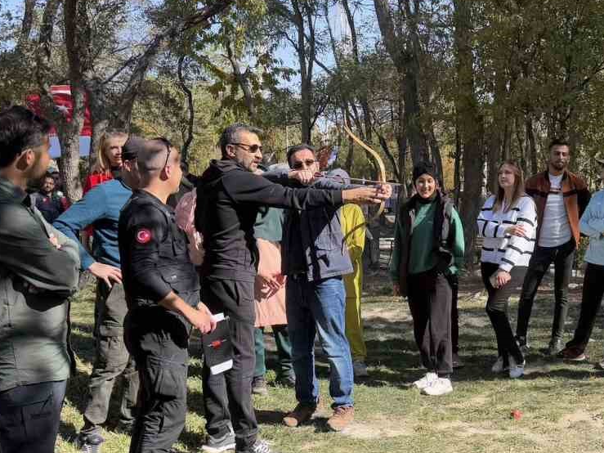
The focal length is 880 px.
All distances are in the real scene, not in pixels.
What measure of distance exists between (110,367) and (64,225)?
3.04ft

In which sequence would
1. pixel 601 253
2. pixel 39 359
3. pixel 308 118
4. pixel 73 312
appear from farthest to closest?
pixel 308 118
pixel 73 312
pixel 601 253
pixel 39 359

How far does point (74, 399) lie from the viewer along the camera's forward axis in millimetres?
6522

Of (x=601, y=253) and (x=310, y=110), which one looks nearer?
(x=601, y=253)

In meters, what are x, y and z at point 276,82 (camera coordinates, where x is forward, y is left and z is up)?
(12.97, 0.34, 2.07)

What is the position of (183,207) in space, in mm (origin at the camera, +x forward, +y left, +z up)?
(5179, 662, 105)

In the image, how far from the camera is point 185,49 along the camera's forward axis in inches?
506

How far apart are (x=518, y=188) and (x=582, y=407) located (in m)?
2.06

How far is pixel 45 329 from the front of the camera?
330 cm

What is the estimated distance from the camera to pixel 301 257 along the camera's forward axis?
5744mm

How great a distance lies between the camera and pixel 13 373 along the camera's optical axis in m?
3.23

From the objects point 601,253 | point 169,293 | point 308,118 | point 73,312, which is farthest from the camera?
point 308,118

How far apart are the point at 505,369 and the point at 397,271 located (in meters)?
1.39

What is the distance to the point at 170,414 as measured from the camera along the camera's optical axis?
433 cm

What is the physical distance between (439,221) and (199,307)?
9.24 feet

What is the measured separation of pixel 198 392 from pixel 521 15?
303 inches

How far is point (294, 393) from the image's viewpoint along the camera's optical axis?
6840mm

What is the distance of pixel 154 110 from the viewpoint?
32.1 m

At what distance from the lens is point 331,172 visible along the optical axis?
24.1 ft

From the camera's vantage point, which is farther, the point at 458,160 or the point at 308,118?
the point at 308,118

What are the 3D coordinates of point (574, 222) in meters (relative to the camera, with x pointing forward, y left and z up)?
(7.29, -2.33, 0.04)

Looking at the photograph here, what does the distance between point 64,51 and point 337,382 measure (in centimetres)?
1722
